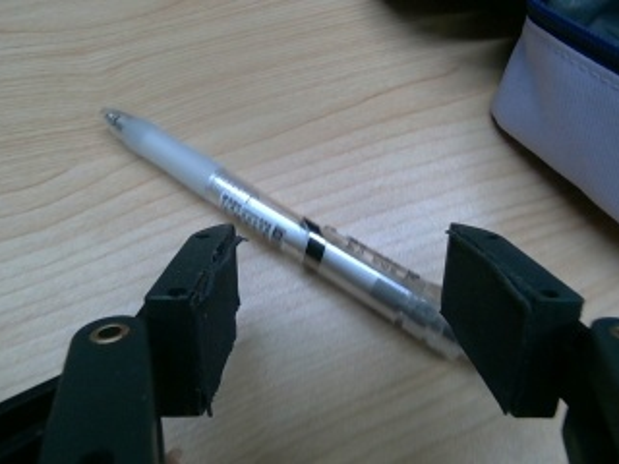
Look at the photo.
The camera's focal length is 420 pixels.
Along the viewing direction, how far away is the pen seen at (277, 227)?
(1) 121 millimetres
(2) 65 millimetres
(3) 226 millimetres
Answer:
1
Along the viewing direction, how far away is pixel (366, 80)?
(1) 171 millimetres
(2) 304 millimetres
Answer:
1
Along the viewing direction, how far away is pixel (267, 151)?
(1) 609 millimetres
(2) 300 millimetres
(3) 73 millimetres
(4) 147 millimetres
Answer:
4
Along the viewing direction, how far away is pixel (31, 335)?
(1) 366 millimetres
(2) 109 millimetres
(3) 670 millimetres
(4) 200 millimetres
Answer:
2
